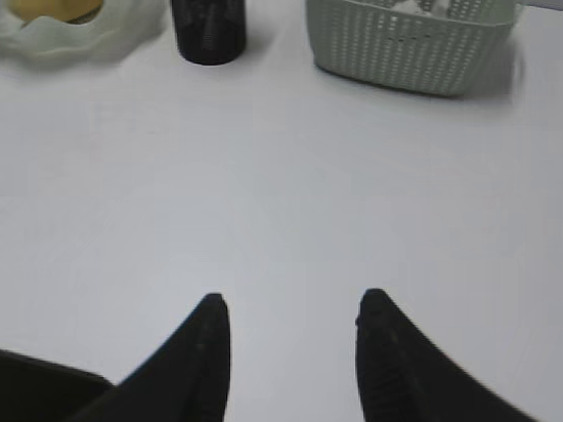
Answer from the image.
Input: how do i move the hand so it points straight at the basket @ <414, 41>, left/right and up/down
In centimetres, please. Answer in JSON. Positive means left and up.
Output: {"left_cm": -11.3, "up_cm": 3.7}
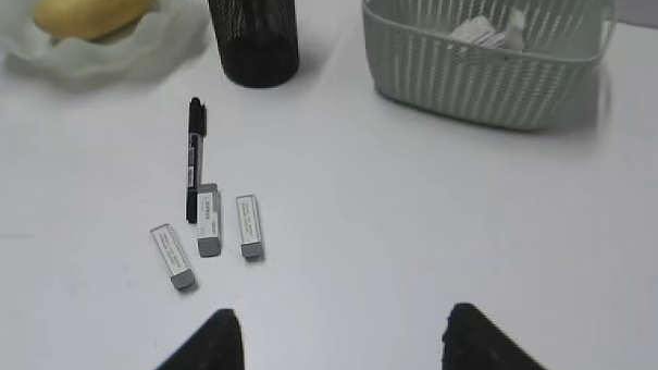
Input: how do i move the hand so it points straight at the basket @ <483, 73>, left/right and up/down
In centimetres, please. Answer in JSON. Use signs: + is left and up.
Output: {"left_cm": -11.8, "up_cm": 1.5}
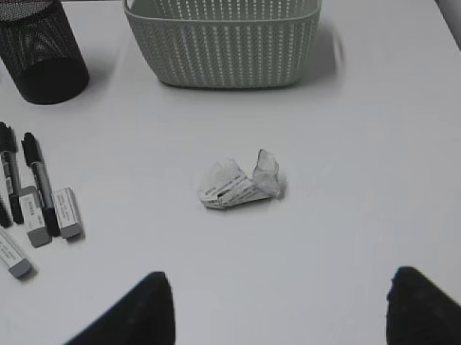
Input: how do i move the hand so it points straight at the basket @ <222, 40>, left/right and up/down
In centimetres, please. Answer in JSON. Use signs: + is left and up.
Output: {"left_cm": 5.4, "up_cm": 3.5}
